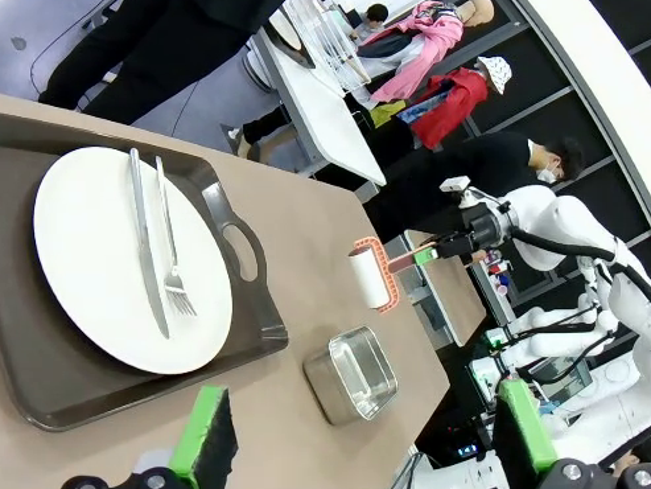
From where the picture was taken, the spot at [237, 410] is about 497 mm away.
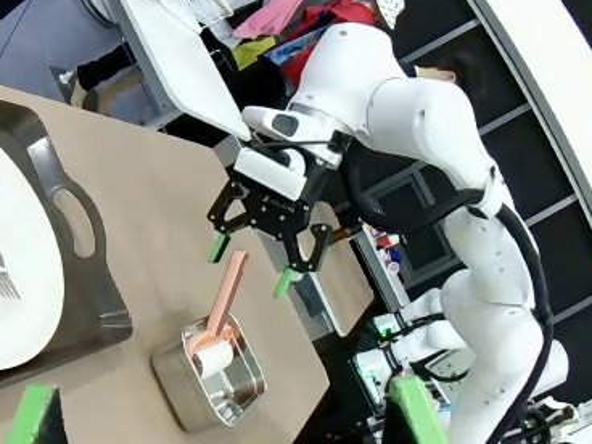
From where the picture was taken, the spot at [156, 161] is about 943 mm away.
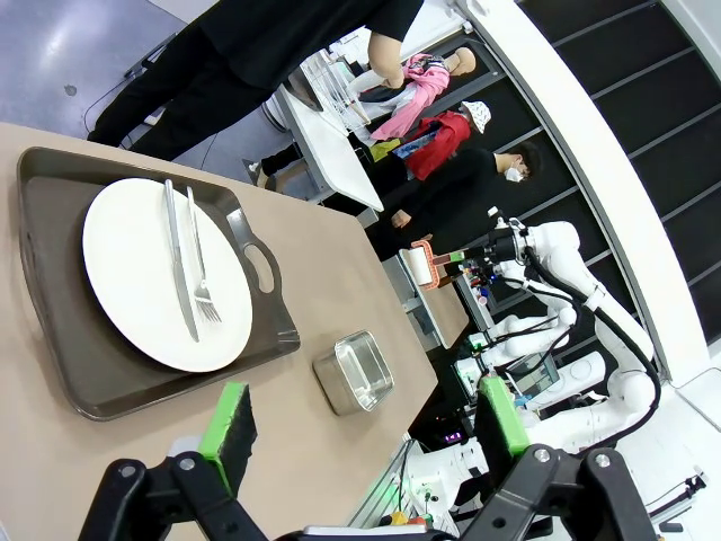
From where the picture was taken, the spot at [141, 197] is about 448 mm away.
